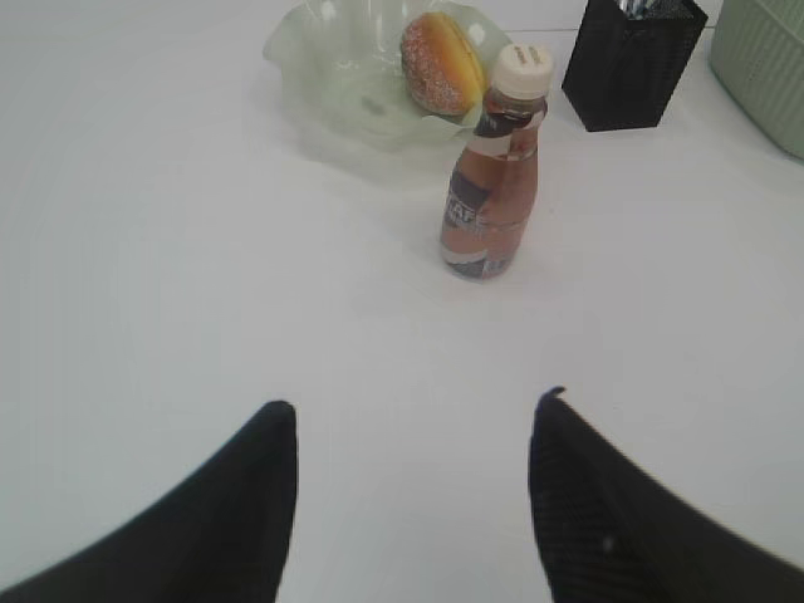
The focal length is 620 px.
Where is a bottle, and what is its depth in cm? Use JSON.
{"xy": [493, 185], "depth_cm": 38.8}
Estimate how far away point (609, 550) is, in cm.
8.0
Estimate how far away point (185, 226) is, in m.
0.468
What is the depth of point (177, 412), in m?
0.377
